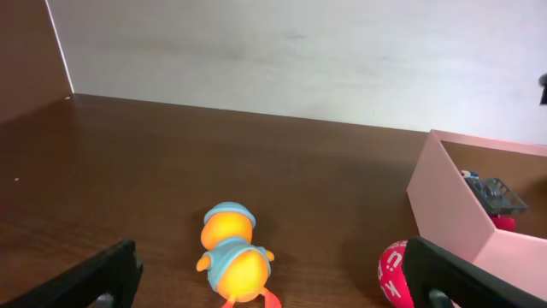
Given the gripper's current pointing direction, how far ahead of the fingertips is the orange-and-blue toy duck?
10.5 centimeters

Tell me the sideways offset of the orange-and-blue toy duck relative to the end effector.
left: 3.5 centimeters

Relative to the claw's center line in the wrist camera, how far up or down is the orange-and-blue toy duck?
down: 11.8 centimeters

